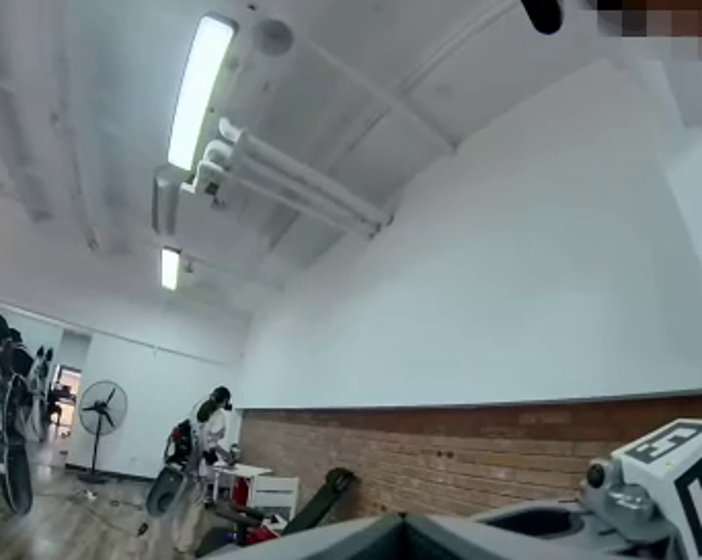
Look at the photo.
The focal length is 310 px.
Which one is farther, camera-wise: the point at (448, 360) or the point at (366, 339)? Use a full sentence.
Of the point at (448, 360) and the point at (366, 339), the one farther from the camera is the point at (366, 339).
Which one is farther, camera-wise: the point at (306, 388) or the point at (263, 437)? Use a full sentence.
Of the point at (306, 388) and the point at (263, 437), the one farther from the camera is the point at (263, 437).
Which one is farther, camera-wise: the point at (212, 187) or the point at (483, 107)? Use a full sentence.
Of the point at (212, 187) and the point at (483, 107), the one farther from the camera is the point at (212, 187).
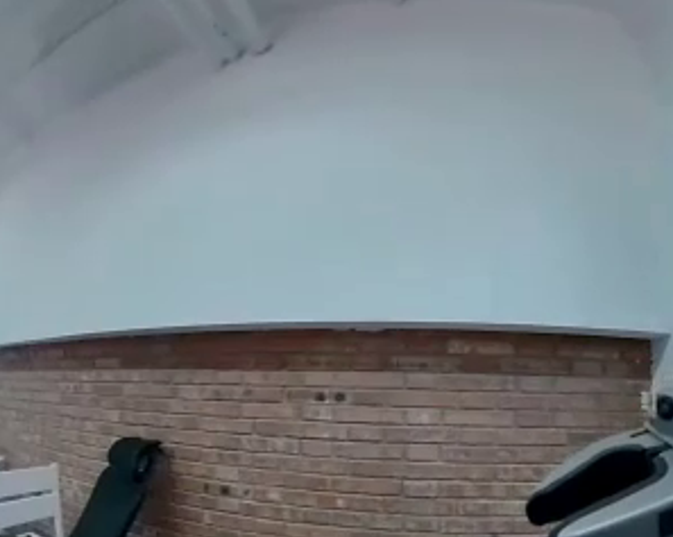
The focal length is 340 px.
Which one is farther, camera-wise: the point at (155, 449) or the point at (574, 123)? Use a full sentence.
Of the point at (155, 449) and the point at (574, 123), the one farther from the camera is the point at (155, 449).
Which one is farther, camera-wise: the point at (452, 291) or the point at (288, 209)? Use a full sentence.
Of the point at (452, 291) and the point at (288, 209), the one farther from the camera is the point at (288, 209).
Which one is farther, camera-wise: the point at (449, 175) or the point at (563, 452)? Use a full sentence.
Of the point at (449, 175) and the point at (563, 452), the one farther from the camera is the point at (449, 175).
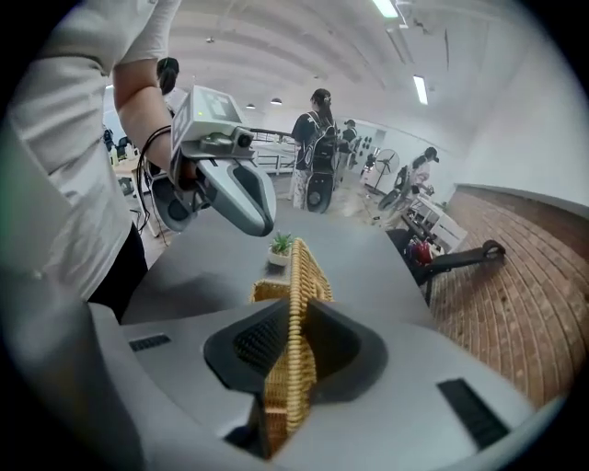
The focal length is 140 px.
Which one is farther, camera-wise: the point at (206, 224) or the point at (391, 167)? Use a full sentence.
Of the point at (206, 224) and the point at (391, 167), the one farther from the camera is the point at (391, 167).
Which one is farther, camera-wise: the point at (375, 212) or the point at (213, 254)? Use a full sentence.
Of the point at (375, 212) and the point at (213, 254), the one farther from the camera is the point at (375, 212).
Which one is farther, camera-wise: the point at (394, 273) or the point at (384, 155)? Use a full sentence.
Of the point at (394, 273) and the point at (384, 155), the one farther from the camera is the point at (384, 155).
